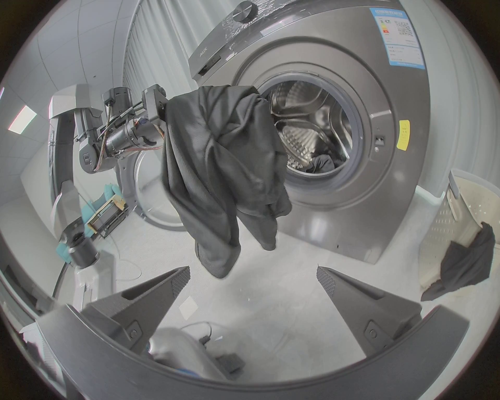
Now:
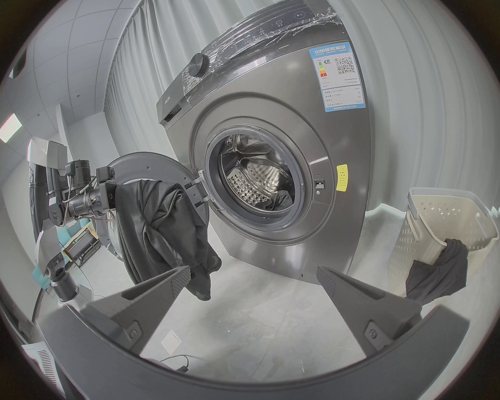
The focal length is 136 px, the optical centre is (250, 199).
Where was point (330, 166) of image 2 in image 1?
[392, 121]
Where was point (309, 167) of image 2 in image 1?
[370, 120]
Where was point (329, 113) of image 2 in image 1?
[393, 67]
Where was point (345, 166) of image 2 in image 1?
[408, 122]
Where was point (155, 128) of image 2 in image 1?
hidden
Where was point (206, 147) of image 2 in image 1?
hidden
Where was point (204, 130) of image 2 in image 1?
[248, 79]
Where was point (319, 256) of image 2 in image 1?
[363, 225]
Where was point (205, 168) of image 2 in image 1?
hidden
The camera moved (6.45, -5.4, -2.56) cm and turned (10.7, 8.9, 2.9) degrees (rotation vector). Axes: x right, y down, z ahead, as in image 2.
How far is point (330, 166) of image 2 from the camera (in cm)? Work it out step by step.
Match in image 1: (392, 121)
Lens distortion: too large to triangulate
Depth by eye ≈ 23.3 cm
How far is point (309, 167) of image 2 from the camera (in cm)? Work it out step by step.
Match in image 1: (370, 120)
Lens distortion: too large to triangulate
Depth by eye ≈ 26.5 cm
